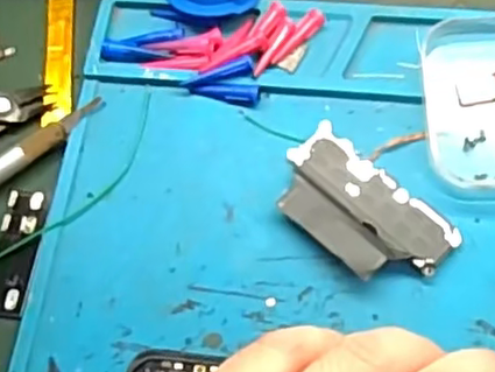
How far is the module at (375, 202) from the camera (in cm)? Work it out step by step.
Opposite edges: (287, 152), (432, 272)
Real span ≈ 6.4 cm
Span in the image = sqrt((432 - 287)^2 + (272 - 152)^2) = 188 px
Focal length ≈ 750 px
Depth = focal length * real span / span in the image = 750 * 6.4 / 188 = 25.5 cm
